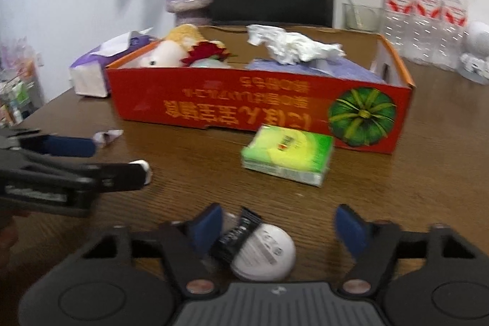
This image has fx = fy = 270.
Relative to the photo, should the green tissue pack be pushed down or up so it arrives at the black tag? -> down
would the green tissue pack travel farther from the camera or closer to it on its way to the black tag? -> closer
